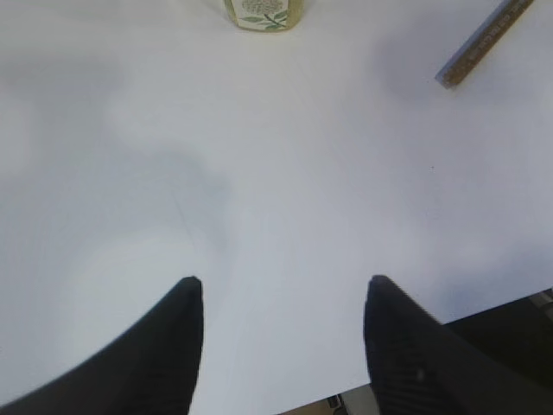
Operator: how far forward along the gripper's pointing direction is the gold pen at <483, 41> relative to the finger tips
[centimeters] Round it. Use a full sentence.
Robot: The gold pen at <483, 41> lies ahead of the gripper tips, along the gripper axis, by 25 cm.
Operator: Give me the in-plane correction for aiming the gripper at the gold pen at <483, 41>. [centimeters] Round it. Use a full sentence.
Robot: To line the gripper up with the gold pen at <483, 41>, it should move 15 cm right and 6 cm up.
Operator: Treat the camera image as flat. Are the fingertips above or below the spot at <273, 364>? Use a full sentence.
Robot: In the camera image, the fingertips are above the spot at <273, 364>.
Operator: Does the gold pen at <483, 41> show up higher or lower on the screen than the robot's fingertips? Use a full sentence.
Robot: The gold pen at <483, 41> is higher in the photo.
